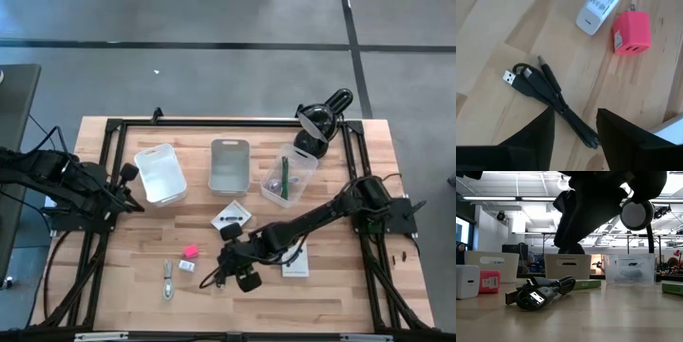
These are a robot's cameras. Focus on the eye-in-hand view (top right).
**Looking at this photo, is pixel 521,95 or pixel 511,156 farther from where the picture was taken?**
Pixel 521,95 is further away.

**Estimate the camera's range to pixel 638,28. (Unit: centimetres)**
It's roughly 16.6 centimeters from the lens.

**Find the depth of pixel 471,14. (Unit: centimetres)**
Around 16.4 centimeters.

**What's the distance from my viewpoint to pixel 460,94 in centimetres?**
It's roughly 14.9 centimeters from the lens.

